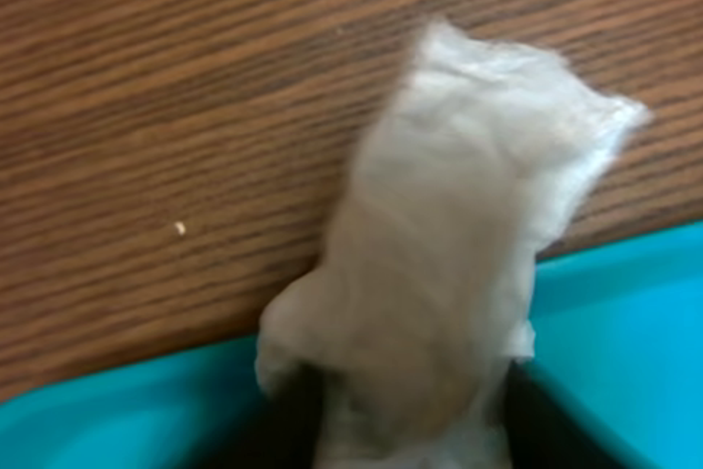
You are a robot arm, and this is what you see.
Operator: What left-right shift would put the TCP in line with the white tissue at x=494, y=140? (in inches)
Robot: About 0.7 inches to the right, I think.
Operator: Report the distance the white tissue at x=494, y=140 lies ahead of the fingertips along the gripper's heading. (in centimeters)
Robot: 2.8 centimeters in the pointing direction.
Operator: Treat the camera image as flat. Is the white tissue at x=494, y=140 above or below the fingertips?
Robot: The white tissue at x=494, y=140 appears above the fingertips in the camera image.
